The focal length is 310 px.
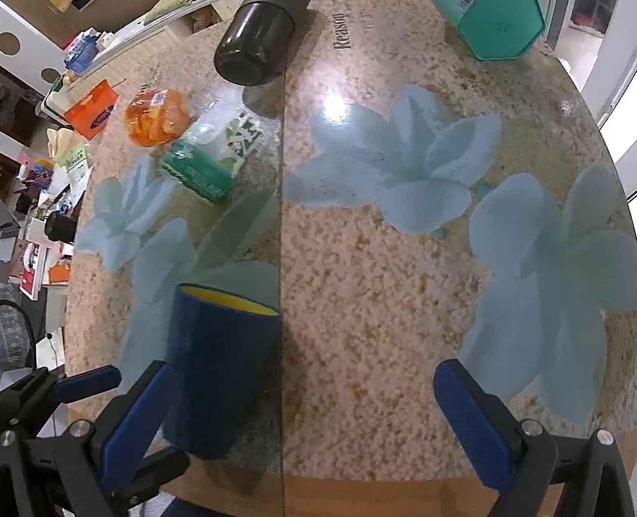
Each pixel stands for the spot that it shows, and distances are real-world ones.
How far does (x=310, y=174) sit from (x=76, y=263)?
1.117ft

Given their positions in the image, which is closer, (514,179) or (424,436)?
(424,436)

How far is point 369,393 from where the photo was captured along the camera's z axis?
0.661 feet

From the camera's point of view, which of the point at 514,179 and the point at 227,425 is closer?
the point at 227,425

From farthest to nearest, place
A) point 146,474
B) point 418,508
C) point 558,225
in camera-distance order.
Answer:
1. point 558,225
2. point 418,508
3. point 146,474

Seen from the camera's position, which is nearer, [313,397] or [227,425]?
[227,425]

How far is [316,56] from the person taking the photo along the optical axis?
11.68 inches

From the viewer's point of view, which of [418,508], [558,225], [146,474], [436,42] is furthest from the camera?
[436,42]

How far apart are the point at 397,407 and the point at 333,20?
42.8 cm

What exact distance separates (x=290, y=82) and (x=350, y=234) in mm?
190

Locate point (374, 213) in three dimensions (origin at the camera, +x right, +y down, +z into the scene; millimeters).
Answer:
(43, -35, 234)

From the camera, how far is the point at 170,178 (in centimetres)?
30.6

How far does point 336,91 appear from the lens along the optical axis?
27.5 centimetres

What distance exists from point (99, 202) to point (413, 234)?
0.393m

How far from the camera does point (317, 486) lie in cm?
19.1

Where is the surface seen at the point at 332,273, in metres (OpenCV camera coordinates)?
(0.011, 0.011, 0.231)

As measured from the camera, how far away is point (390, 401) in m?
0.196

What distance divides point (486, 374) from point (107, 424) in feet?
0.714

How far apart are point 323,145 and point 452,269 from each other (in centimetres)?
15.1

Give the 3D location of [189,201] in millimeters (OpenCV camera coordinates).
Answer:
(-129, -59, 288)

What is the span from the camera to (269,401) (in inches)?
8.60

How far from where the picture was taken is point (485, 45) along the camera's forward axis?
22.1cm

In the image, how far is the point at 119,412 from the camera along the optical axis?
6.9 cm
